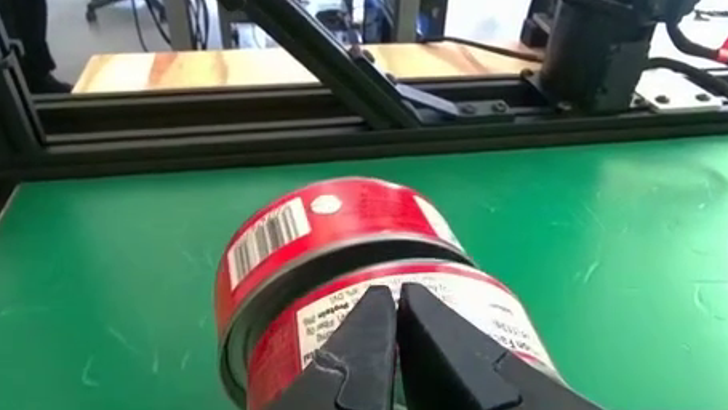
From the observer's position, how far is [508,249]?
26.1cm

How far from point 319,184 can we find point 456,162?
18.2 centimetres

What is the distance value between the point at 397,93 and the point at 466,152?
0.063 m

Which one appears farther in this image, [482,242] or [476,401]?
[482,242]

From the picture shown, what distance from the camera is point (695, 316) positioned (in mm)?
231

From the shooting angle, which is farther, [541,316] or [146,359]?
[541,316]

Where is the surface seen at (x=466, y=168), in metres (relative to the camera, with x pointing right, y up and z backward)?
(0.061, 0.021, -0.317)

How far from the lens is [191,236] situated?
260mm

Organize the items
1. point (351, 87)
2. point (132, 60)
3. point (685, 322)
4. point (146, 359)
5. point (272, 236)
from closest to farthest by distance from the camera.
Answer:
point (272, 236)
point (146, 359)
point (685, 322)
point (351, 87)
point (132, 60)

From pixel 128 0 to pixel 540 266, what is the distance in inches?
120.46

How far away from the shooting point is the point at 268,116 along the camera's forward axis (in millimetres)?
343

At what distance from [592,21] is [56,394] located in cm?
33.3

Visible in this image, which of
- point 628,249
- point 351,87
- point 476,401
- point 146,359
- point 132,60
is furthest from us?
point 132,60

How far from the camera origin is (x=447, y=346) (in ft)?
0.253

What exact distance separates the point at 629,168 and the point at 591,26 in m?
0.089

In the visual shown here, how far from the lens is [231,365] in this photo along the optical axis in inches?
5.51

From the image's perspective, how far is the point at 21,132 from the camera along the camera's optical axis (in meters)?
0.273

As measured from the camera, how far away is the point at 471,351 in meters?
0.075

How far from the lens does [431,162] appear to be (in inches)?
12.65

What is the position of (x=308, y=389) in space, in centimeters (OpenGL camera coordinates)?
(-0.7, -2.3, -6.3)

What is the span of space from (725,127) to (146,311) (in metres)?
0.376

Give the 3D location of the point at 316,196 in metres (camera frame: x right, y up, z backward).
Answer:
(-0.014, 0.002, -0.151)

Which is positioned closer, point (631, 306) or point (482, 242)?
point (631, 306)
